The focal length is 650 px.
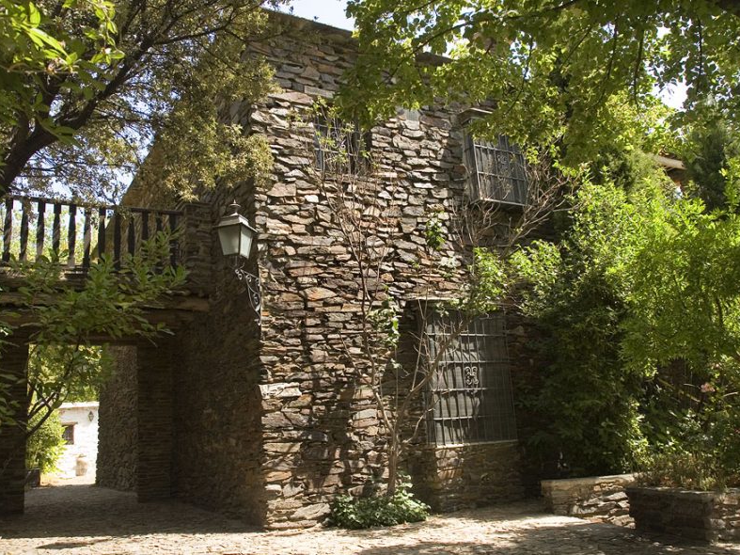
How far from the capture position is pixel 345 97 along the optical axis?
5.57m

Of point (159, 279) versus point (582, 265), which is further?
point (582, 265)

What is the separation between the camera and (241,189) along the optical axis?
7.90 meters

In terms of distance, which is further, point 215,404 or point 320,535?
point 215,404

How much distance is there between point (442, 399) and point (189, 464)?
13.6 ft

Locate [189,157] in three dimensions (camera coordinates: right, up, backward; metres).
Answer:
(-1.74, 1.15, -6.22)

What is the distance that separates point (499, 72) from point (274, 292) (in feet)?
11.0

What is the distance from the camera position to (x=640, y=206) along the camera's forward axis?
887 centimetres

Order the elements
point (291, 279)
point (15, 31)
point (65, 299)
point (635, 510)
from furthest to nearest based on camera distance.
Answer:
point (291, 279)
point (635, 510)
point (65, 299)
point (15, 31)

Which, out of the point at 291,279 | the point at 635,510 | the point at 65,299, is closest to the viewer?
the point at 65,299

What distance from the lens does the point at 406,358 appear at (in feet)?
26.6

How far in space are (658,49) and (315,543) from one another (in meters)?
5.66

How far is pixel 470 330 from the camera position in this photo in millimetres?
8482

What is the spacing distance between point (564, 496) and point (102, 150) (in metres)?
6.05

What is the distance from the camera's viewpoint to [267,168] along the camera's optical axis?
7062 millimetres

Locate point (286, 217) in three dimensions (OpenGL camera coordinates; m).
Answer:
(-0.99, 0.71, -7.65)

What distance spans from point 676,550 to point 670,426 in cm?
311

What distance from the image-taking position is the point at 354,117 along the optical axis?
5.75m

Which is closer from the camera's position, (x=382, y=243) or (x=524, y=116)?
(x=524, y=116)

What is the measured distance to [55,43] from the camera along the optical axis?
1.71 m

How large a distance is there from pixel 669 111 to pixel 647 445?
4603 mm

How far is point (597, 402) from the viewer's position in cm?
791

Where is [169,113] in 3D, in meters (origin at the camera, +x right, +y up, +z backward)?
(-1.91, 1.56, -6.16)
